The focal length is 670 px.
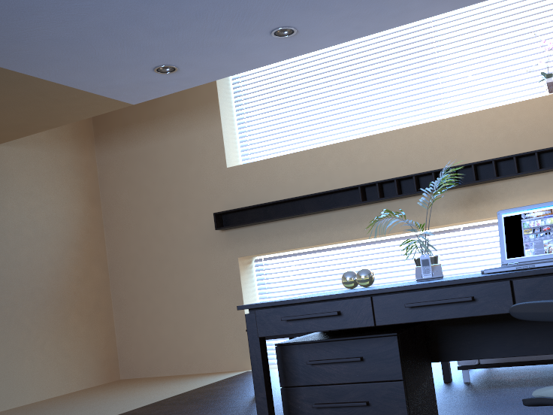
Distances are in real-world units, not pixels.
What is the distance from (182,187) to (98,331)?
223 cm

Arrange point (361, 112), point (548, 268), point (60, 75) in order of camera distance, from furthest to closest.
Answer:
point (361, 112)
point (60, 75)
point (548, 268)

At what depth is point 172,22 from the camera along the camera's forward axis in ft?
16.8

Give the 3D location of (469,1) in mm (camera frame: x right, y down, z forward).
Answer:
(1547, -1647, 5363)

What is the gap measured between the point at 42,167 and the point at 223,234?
2.44 metres

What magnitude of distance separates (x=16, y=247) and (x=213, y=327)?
2526 mm

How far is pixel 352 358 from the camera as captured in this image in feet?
9.83

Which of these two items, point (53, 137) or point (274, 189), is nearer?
point (274, 189)

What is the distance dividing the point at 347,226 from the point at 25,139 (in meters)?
4.13

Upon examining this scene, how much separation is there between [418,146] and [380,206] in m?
0.79

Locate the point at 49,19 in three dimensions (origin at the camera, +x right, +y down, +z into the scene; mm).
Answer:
(-1591, -1316, 4849)

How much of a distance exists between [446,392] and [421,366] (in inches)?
78.3

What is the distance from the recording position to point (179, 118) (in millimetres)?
8852

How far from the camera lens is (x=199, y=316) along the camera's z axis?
856 cm

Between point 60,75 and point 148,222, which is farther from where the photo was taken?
point 148,222

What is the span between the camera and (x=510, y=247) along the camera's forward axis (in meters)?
3.01

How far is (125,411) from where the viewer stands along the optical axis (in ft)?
20.3

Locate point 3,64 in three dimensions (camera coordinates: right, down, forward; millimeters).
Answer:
(-2199, -1149, 5575)

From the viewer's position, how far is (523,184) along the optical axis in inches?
265

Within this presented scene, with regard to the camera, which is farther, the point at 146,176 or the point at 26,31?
the point at 146,176

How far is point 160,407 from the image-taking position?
616 cm

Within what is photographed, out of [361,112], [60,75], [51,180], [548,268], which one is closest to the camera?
[548,268]

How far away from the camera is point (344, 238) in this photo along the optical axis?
7.65 metres
